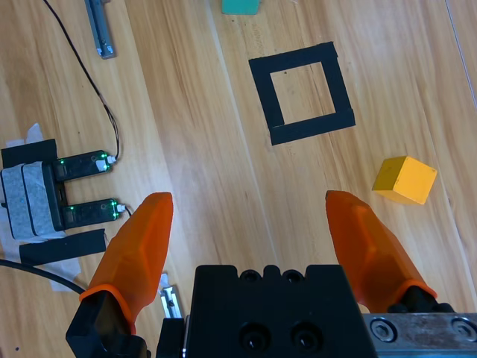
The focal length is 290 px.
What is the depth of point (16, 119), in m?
0.31
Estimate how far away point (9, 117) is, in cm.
31.0
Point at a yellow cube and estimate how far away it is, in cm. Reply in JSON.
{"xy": [405, 180], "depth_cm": 30.0}
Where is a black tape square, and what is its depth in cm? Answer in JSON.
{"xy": [323, 52], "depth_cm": 34.0}
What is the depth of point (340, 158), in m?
0.34
